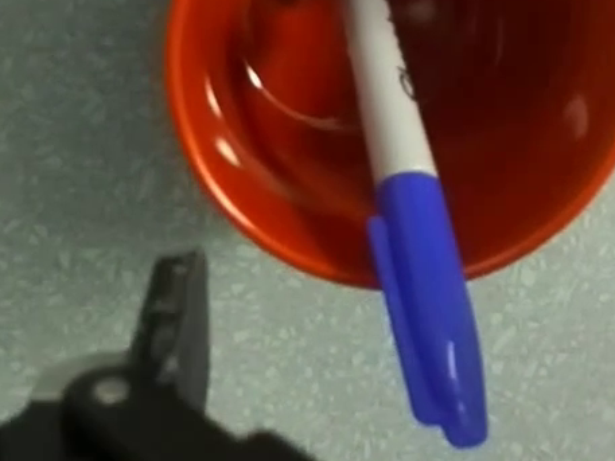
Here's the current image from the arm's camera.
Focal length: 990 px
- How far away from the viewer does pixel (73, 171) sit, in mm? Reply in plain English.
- The range from the camera to pixel (73, 171) is 267 millimeters.
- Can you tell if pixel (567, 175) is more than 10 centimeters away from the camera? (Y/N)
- Y
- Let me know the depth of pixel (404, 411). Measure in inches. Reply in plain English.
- The camera sees pixel (404, 411) at a depth of 11.6 inches.
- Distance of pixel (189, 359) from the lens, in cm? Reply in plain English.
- Along the camera's viewing axis, pixel (189, 359) is 13.2 centimeters out.
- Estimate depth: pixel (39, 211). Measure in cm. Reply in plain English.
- Pixel (39, 211) has a depth from the camera of 27.0 centimeters.
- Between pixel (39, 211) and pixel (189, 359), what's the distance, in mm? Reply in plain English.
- Measured in 3D, the distance from pixel (39, 211) to pixel (189, 359) is 151 millimeters.
